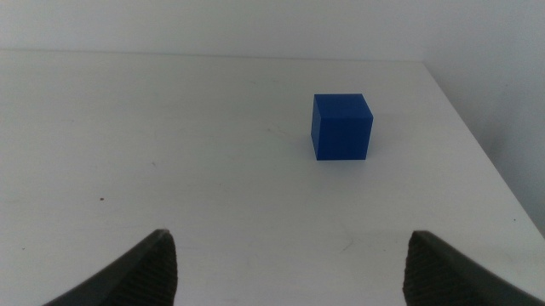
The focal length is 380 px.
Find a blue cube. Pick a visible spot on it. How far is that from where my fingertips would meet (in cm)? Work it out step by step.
Where the fingertips would meet: at (290, 258), depth ≈ 11.9 cm
Blue cube: at (341, 127), depth ≈ 37.5 cm
Forward = object depth − fingertip depth = 37.5 − 11.9 = 25.6 cm
Right of the fingertips ≈ 6.5 cm
Down from the fingertips ≈ -5.9 cm
Distance = √(forward² + right² + down²) = √(25.6² + 6.5² + (-5.9)²) = 27.1 cm
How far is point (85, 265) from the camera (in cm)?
28.6
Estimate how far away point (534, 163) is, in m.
0.516
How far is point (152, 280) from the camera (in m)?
0.096
